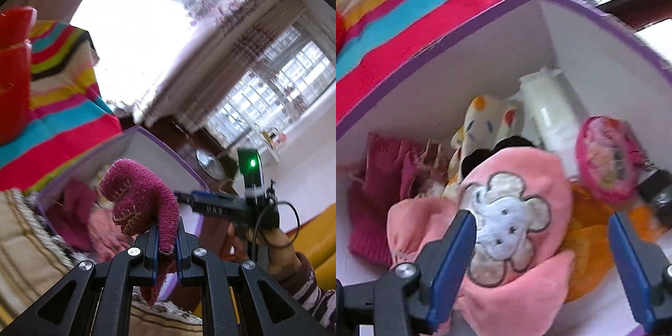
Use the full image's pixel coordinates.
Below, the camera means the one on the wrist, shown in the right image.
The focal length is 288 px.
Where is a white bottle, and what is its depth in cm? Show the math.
Pixel: (553, 112)
Endpoints: (537, 131), (577, 114)
Span in the image = √((577 - 537)² + (131 - 114)²) = 43 px
Actual span ≈ 4.1 cm
Depth = focal length · actual span / span in the image = 288 · 4.1 / 43 = 27.5 cm
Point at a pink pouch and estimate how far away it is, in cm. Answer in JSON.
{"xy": [607, 163], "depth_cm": 21.4}
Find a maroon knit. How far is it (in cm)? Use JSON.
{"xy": [377, 195], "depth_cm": 25.8}
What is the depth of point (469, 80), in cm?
26.9
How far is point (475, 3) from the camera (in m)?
0.26
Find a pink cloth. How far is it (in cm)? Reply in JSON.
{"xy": [521, 223], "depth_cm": 17.6}
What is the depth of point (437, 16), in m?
0.26
